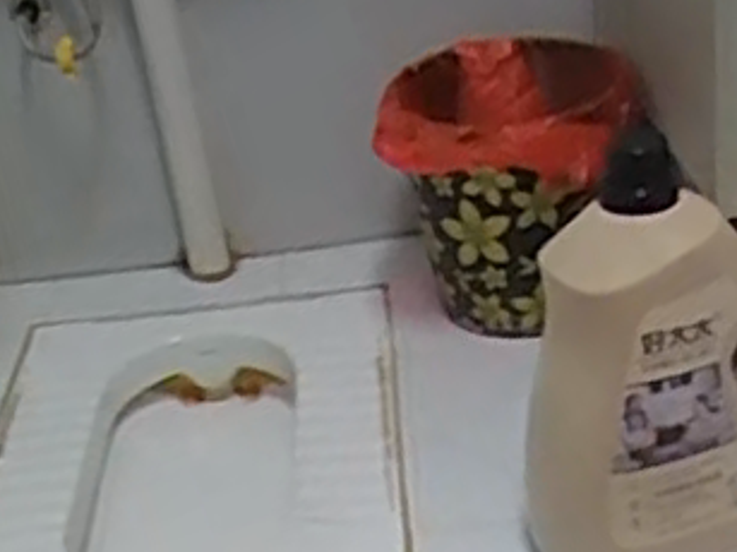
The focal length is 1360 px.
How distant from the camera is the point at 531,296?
1424 millimetres

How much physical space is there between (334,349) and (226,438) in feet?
0.561

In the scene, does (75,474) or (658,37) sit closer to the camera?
(658,37)

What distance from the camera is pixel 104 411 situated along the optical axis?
1.506 metres

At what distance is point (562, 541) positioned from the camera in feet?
3.546

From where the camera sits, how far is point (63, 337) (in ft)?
5.084

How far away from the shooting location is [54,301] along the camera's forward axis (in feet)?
5.275

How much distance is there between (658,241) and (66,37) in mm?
668

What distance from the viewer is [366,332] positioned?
4.966 ft

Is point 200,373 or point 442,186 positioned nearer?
point 442,186

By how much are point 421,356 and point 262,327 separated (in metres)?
0.258

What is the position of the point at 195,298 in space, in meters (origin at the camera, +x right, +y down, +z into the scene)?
(-0.208, 0.027, 1.624)

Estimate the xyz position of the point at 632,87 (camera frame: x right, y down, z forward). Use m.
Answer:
(0.257, -0.184, 1.354)

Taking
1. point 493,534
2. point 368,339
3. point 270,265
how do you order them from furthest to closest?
point 270,265, point 368,339, point 493,534

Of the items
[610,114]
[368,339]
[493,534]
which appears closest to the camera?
[493,534]

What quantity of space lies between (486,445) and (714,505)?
0.787 ft

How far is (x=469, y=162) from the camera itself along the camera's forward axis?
1313mm

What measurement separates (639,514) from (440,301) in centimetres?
53.6

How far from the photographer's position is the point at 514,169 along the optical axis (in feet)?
4.371

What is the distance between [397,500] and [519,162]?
0.346 meters

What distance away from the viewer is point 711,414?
1042mm

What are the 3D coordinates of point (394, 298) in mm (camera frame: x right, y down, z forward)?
(30, 26, 1563)
